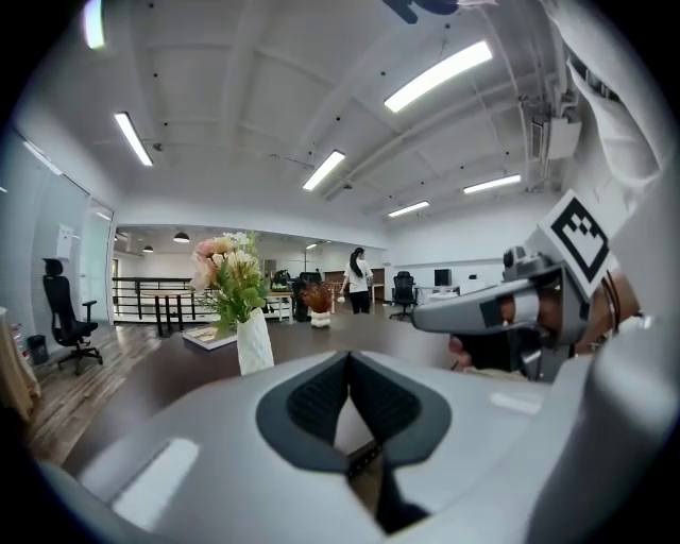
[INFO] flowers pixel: (225, 270)
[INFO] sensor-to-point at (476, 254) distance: 366 cm
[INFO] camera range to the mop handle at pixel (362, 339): No mop handle in view
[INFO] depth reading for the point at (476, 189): 256 cm
